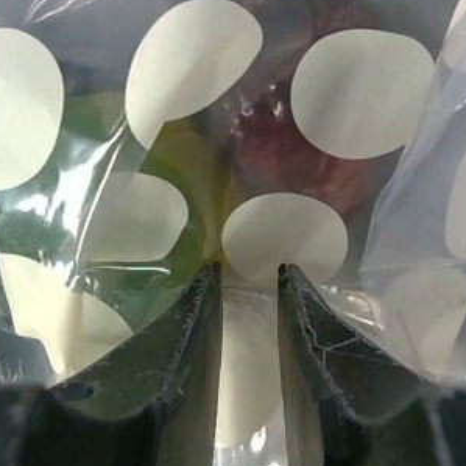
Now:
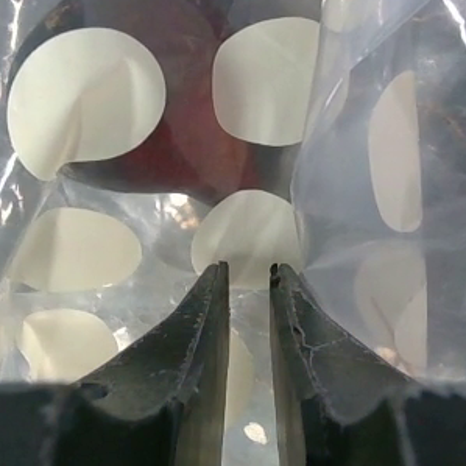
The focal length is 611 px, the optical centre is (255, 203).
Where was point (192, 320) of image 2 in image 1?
on the gripper
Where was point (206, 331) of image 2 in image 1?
on the gripper
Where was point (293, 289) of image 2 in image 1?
on the gripper
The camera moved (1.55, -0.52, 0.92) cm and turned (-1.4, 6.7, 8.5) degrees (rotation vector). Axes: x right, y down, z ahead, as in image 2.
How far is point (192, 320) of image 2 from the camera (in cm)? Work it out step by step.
In image 1: it moves with the camera, so can't triangulate
Estimated depth ~ 10.5 cm
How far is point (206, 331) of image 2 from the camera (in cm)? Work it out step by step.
In image 1: it moves with the camera, so can't triangulate
Estimated depth ~ 10.1 cm
